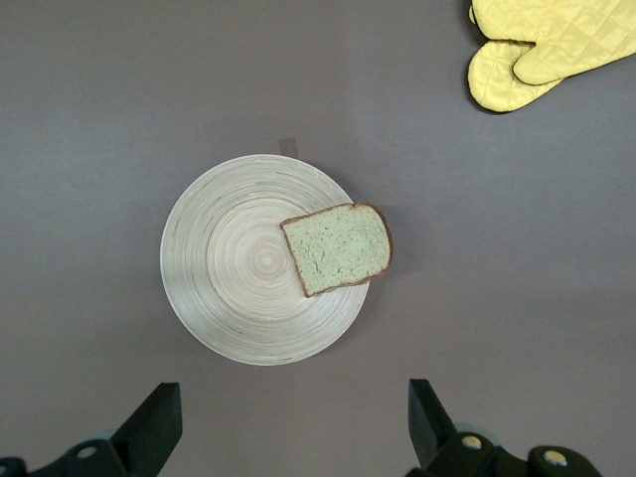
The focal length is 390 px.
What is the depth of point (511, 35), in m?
0.505
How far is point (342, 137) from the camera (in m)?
0.559
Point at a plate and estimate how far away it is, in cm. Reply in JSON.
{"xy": [229, 272], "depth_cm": 57.7}
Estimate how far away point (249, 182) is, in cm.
54.5
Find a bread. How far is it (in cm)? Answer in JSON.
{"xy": [341, 245], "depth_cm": 52.1}
